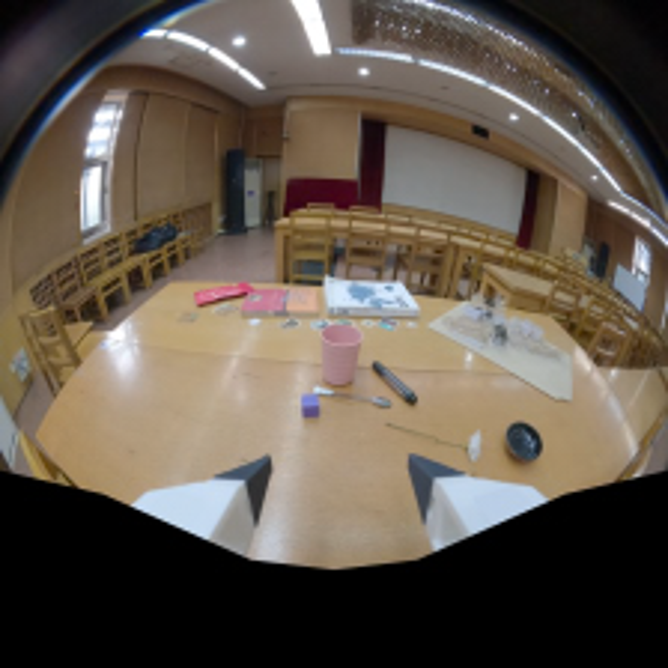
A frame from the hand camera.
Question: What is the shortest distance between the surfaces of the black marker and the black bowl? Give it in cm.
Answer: 19.5 centimeters

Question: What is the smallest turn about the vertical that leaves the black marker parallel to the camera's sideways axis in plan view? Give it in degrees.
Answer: 58°

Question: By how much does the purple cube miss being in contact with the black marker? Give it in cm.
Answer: 15.2 centimeters

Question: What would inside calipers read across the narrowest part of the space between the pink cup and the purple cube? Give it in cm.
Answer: 6.5 centimeters

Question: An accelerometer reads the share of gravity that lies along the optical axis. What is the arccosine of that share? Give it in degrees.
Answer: 58°

